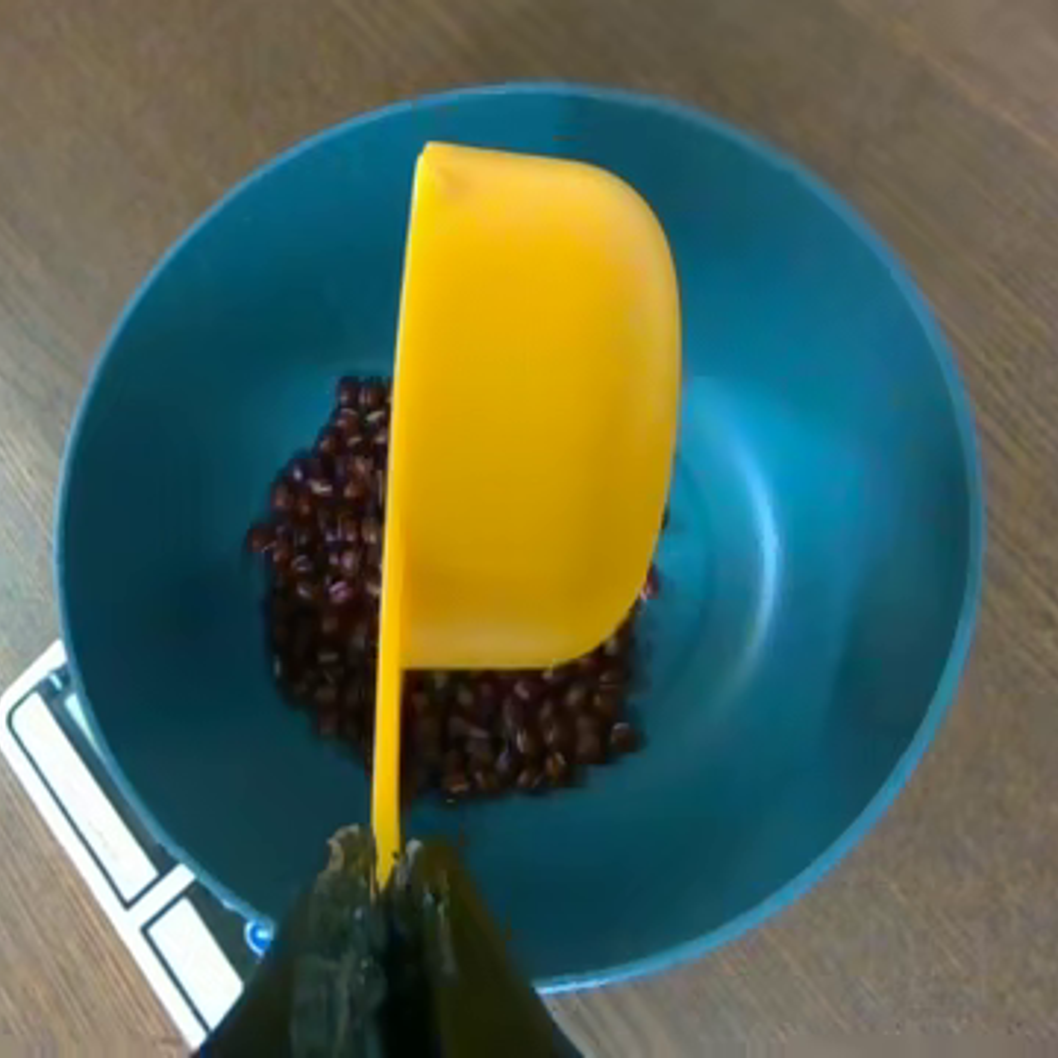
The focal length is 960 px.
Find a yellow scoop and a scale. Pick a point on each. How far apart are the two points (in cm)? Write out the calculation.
Yellow scoop: pixel (539, 304), depth ≈ 10.5 cm
Scale: pixel (192, 941), depth ≈ 25.5 cm
Offset in the image plane ≈ 15.3 cm
Depth offset = 25.5 - 10.5 = 15.0 cm
Distance = √(offset in the image plane² + depth offset²) = √(15.3² + 15.0²) = 21.4 cm
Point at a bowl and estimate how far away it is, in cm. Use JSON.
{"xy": [806, 621], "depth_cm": 20.0}
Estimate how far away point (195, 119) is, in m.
0.33
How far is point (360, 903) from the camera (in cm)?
7.5
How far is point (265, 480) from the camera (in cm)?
24.5
